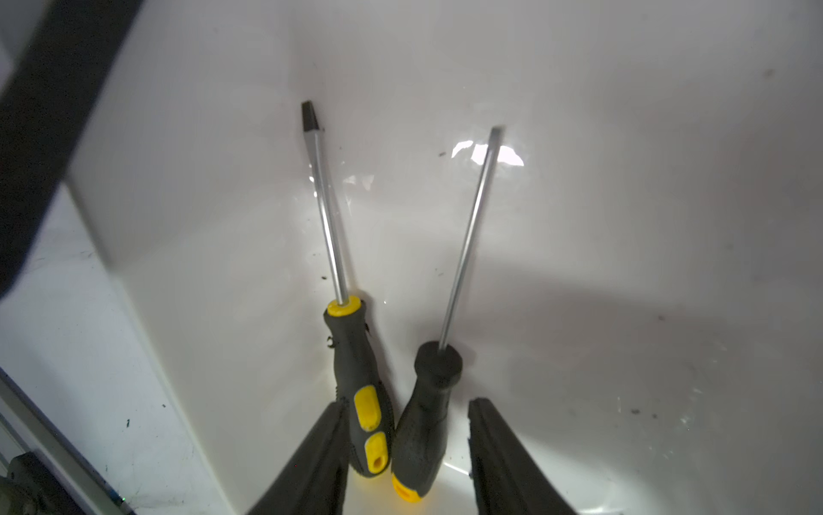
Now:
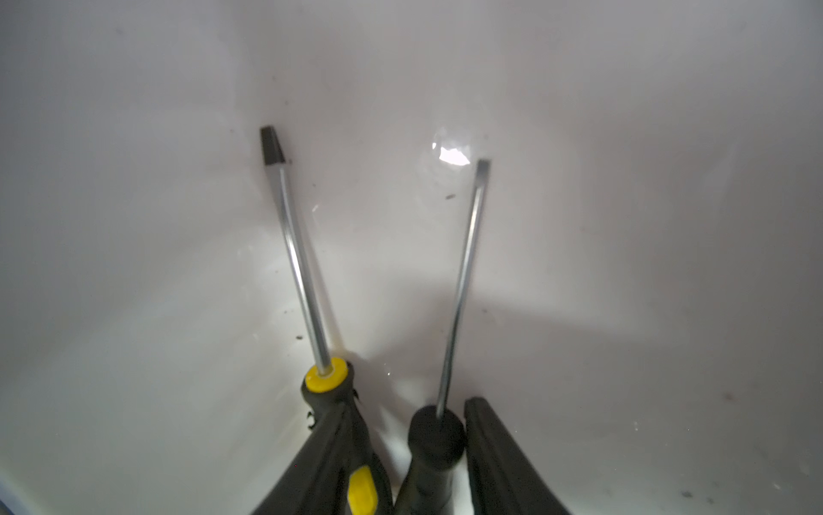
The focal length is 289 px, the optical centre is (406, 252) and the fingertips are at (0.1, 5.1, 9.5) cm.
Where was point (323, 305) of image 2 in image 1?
[344, 252]
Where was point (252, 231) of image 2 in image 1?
[290, 185]
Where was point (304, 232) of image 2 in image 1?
[330, 187]
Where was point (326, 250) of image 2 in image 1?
[347, 203]
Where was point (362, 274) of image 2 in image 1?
[380, 227]
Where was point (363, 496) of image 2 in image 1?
[369, 410]
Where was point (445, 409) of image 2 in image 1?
[446, 345]
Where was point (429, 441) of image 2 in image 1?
[432, 365]
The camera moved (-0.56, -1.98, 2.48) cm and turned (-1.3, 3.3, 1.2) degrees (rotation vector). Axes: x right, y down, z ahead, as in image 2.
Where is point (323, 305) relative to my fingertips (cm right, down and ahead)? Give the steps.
Same point in image 1: (344, 252)
Lens distortion: small
Corrected for the turn = (344, 252) rotated by (1.3, -3.3, -1.2) degrees = (326, 247)
Parallax in y = 247 - 305 = -58 px
Pixels from centre = 247 - 252 = -5 px
Depth = (focal length × move down - pixels from centre × move ahead) / parallax = (289 × (-1.98) - (-5) × 2.48) / (-58) = (-572.22 - (-12.4)) / (-58) = -559.82 / (-58) = 9.7 cm
Right of the camera ≈ -2.8 cm
Down from the camera ≈ 1.6 cm
From the fingertips = (right, down, depth) - fingertips = (-2.8, 1.6, 9.7) - (0.1, 5.1, 9.5) = (-2.9, -3.5, 0.2) cm
Between the fingers? no
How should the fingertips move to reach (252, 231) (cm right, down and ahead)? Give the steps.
Same point in image 1: (290, 185)
Lens distortion: small, but non-square pixels can throw off triangulation
Estimated depth ≈ 8.3 cm
Right of the camera = (x - centre x) × depth / focal length = (252 - 406) × 8.3 / 289 = -4.4 cm
Down from the camera = (y - centre y) × depth / focal length = (231 - 252) × 8.3 / 289 = -0.6 cm
From the fingertips = (right, down, depth) - fingertips = (-4.4, -0.6, 8.3) - (0.1, 5.1, 9.5) = (-4.5, -5.7, -1.2) cm
Between the fingers? no
